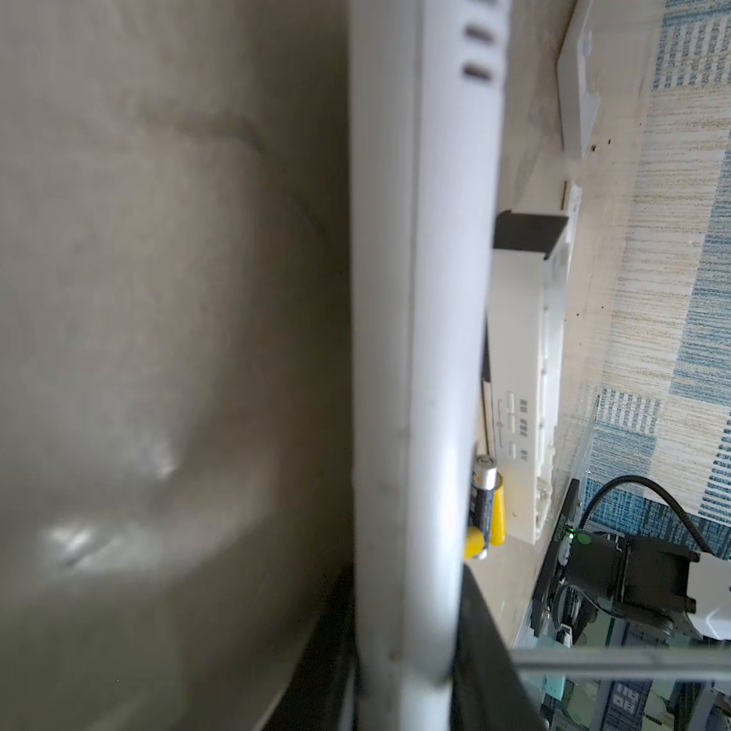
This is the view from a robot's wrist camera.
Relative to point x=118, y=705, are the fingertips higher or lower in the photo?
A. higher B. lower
A

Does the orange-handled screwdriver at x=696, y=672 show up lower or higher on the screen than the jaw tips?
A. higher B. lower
B

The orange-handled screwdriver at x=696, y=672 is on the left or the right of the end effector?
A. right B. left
A

